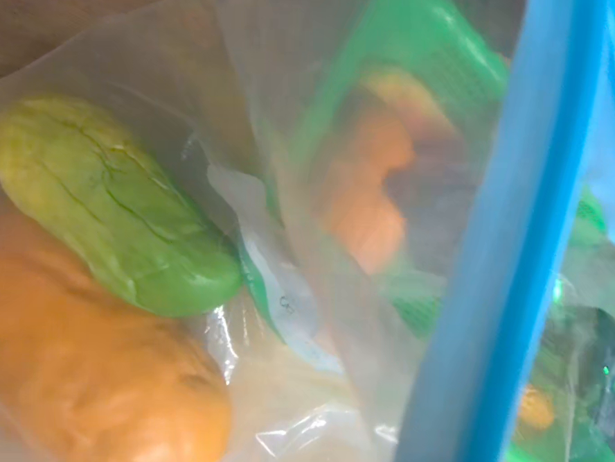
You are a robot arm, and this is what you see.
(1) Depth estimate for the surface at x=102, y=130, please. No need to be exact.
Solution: 27 centimeters
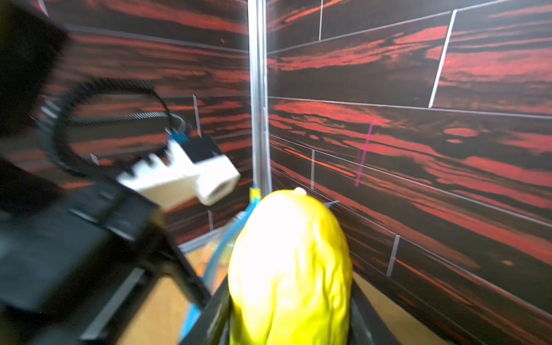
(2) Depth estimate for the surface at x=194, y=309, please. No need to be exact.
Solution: 40 centimeters
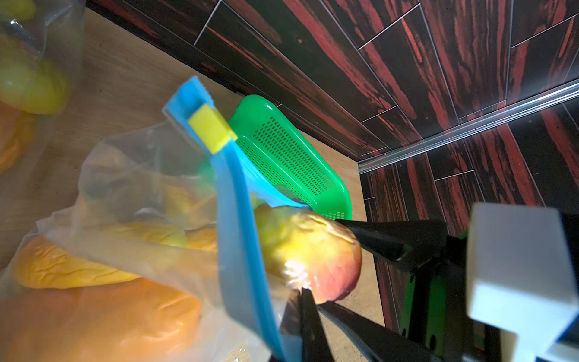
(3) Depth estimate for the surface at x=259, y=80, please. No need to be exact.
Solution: 45 centimeters
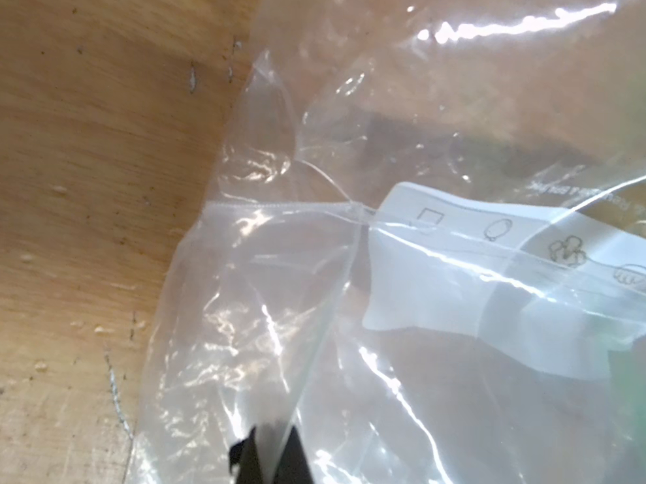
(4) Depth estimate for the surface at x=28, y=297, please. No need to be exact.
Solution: 12 centimeters
